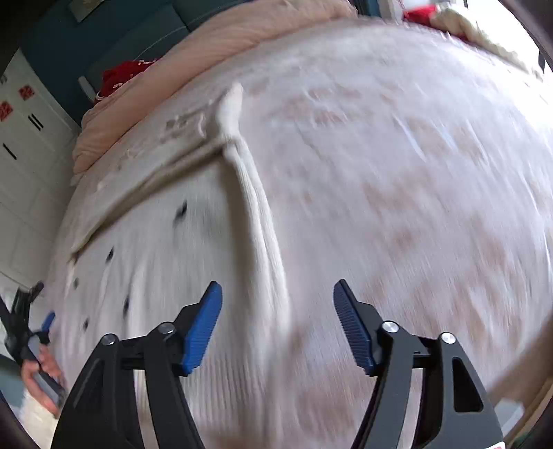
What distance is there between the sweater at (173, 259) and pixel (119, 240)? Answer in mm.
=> 153 millimeters.
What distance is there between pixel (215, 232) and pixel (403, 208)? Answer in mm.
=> 166 millimeters.
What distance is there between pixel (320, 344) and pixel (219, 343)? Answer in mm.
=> 72 millimeters.
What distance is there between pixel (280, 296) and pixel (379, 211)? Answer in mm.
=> 104 millimeters.
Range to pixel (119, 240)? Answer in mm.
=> 263 millimeters.
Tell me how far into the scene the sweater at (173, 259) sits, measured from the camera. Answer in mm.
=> 198 millimeters.
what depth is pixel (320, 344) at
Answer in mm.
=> 131 millimeters.
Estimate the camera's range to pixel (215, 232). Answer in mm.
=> 191 millimeters.
